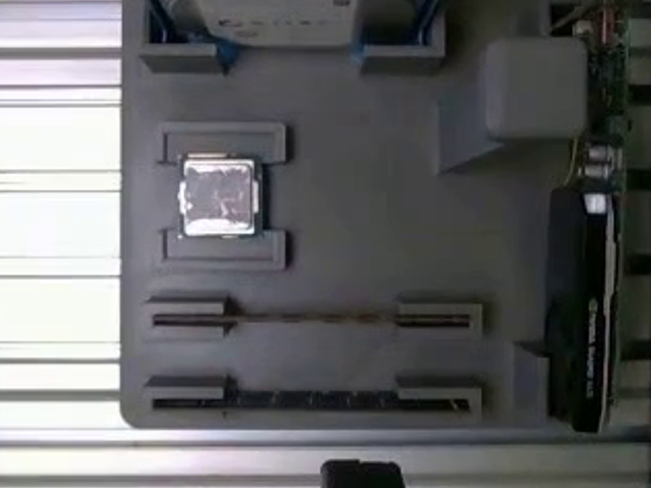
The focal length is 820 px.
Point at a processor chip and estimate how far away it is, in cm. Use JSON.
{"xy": [218, 185], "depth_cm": 35.4}
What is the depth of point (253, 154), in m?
0.356
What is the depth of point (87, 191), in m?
0.373
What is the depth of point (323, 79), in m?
0.365
